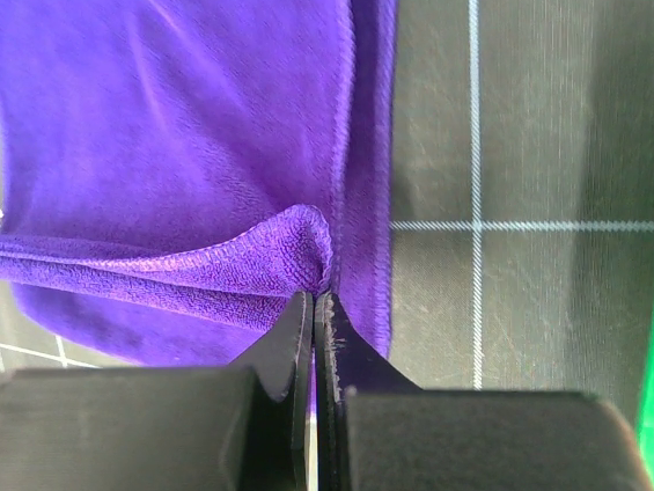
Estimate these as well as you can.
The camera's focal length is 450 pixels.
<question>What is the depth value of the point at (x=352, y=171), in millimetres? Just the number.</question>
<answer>199</answer>
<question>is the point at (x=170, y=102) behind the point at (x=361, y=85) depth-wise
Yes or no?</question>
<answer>Yes</answer>
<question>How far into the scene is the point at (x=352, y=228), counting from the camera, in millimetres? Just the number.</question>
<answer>204</answer>
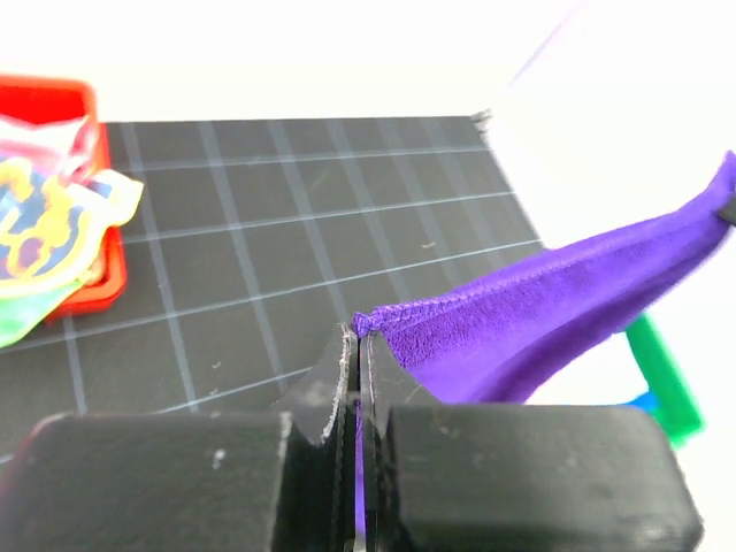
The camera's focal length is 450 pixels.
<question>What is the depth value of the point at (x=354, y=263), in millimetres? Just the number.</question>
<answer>672</answer>
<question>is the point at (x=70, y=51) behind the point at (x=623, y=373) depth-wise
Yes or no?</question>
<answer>No</answer>
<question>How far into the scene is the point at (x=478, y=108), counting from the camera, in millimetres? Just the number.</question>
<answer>969</answer>
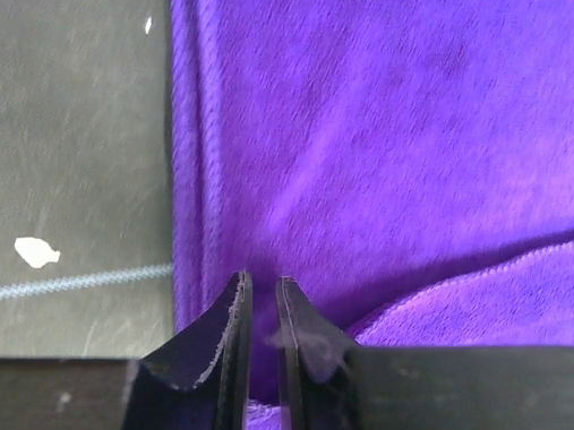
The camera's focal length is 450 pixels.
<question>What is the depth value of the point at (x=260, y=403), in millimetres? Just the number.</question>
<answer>165</answer>
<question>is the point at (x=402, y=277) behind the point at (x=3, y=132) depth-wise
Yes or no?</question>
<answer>Yes</answer>
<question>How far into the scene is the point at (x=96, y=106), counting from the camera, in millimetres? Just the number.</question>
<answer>122</answer>
